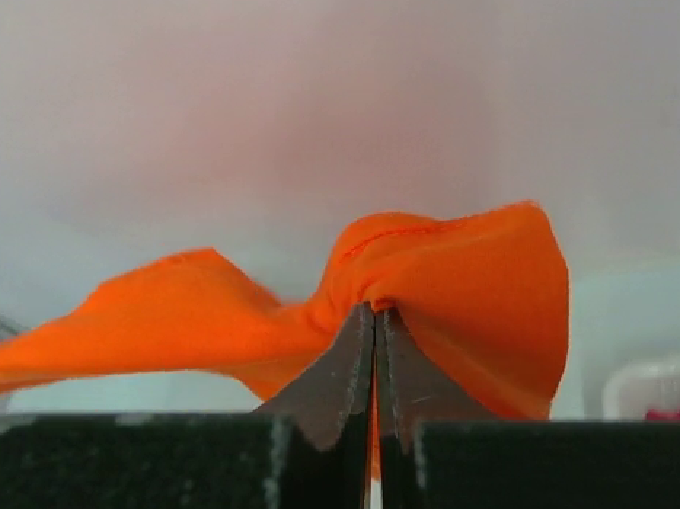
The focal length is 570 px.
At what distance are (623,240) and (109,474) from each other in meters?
0.707

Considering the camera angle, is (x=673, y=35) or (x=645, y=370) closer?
(x=673, y=35)

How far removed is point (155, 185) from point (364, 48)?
0.305 meters

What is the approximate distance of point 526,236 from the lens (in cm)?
15.6

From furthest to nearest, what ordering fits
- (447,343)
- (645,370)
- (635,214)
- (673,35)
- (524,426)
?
(635,214), (645,370), (673,35), (447,343), (524,426)

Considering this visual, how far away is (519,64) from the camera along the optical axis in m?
0.473

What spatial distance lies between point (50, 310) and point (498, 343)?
0.946 metres

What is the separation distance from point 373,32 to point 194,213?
0.331m

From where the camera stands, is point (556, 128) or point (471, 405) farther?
point (556, 128)

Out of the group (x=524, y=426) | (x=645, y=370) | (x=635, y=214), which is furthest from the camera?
(x=635, y=214)

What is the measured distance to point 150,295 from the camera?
0.636 ft

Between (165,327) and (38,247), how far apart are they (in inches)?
27.77

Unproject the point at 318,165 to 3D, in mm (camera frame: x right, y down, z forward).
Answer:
(-22, -94, 602)

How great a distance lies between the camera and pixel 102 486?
0.033m

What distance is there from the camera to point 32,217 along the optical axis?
2.415 ft

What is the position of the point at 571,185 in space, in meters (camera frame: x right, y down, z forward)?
(0.245, -0.073, 0.585)

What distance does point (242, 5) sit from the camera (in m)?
0.459

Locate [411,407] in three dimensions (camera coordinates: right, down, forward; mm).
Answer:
(10, 22, 81)

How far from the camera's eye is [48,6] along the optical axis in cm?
48.2

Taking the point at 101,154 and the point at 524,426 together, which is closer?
the point at 524,426

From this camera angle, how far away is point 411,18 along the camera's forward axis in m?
0.451

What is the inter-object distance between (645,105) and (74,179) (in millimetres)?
603

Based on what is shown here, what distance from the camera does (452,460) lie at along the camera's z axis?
33mm
